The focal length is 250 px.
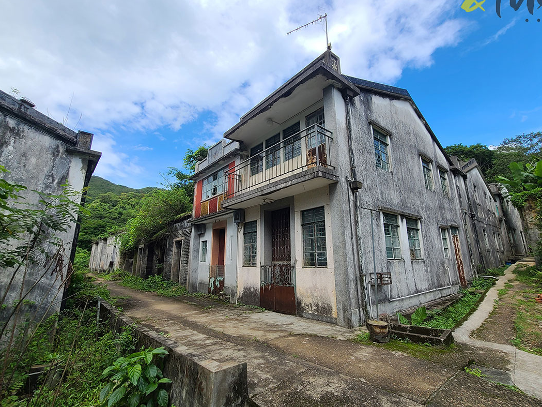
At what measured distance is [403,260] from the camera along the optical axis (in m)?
7.58

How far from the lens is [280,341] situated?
16.1ft

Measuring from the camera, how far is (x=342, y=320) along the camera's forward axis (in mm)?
5784

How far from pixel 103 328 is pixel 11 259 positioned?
324 centimetres

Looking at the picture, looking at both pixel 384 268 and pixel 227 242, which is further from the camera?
pixel 227 242

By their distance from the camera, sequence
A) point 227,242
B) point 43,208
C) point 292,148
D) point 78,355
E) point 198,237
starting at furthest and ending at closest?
1. point 198,237
2. point 227,242
3. point 292,148
4. point 43,208
5. point 78,355

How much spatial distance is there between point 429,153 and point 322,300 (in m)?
8.60

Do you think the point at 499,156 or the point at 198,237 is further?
the point at 499,156

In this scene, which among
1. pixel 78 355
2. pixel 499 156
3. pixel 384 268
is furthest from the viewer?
pixel 499 156

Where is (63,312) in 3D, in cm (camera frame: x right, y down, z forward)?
(-474, 249, 614)

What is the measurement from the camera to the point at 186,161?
22055 mm

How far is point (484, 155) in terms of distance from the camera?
26066 millimetres

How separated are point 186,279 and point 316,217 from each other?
843cm

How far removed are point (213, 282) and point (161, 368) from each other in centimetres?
784

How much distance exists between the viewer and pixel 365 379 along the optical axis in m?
3.27

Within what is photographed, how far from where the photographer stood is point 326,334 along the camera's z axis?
525cm

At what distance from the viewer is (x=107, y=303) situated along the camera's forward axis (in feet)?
22.3

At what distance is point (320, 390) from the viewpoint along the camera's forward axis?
114 inches

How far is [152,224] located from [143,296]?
15.5 feet

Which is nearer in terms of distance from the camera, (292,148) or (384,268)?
(384,268)

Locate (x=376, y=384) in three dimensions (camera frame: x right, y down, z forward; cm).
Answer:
(128, 218, 312)

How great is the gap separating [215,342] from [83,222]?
409cm

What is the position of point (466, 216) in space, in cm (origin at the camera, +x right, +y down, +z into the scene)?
(1005, 67, 1274)
